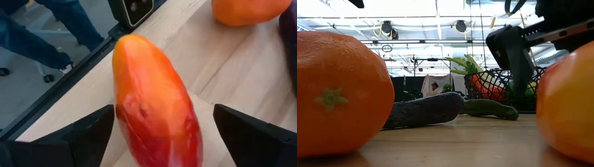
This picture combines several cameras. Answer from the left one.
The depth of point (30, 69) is 1150 millimeters.
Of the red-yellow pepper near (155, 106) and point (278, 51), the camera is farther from point (278, 51).
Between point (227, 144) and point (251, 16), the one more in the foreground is point (227, 144).
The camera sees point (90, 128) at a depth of 72 millimeters.
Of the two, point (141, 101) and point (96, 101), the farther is point (96, 101).
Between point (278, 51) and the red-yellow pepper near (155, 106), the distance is 166 millimeters.
